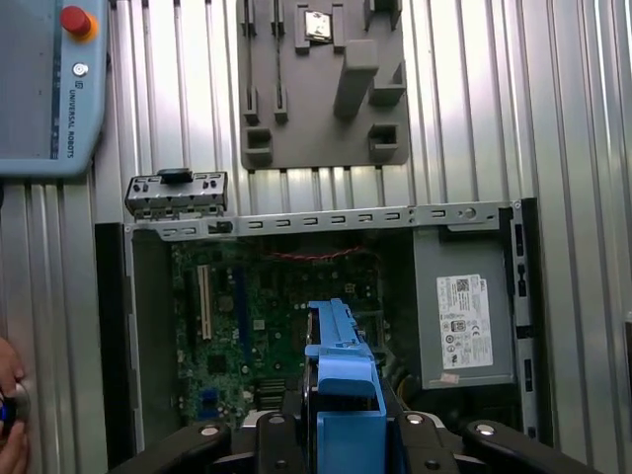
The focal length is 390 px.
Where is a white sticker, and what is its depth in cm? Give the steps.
Position in the image: (464, 303)
Endpoints: (461, 275), (468, 368)
Size in the image = √((468 - 461)² + (368 - 275)²) = 93 px
Real size ≈ 7.8 cm
Distance = focal length × real size / size in the image = 390 × 7.8 / 93 = 32.7 cm
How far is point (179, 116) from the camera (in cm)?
49.0
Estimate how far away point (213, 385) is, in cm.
46.2
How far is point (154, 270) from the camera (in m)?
0.39
